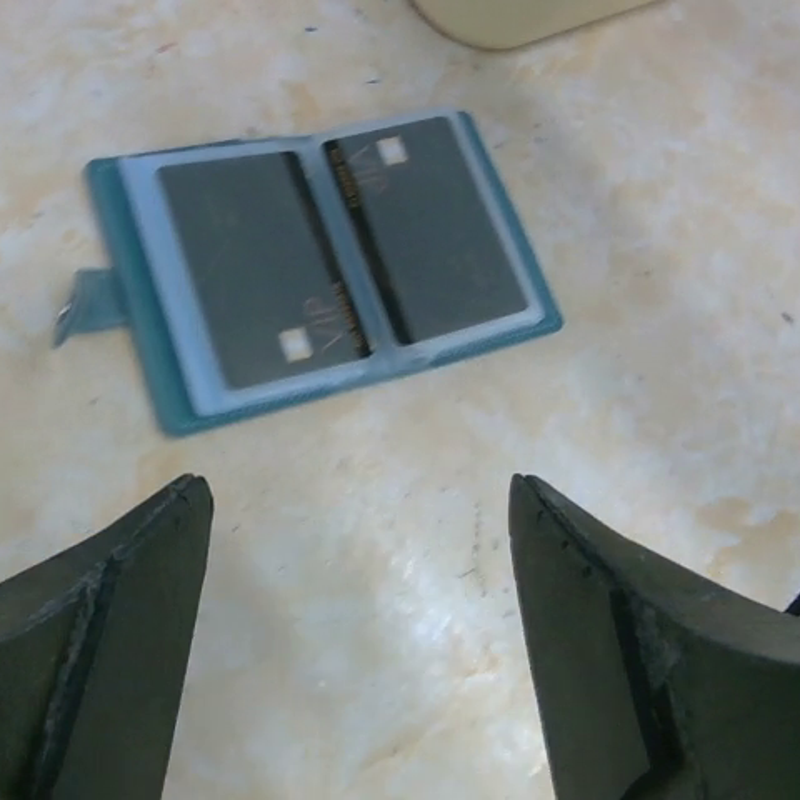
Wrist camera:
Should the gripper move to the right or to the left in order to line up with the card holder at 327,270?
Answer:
left
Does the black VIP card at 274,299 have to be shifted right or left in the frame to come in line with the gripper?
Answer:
right
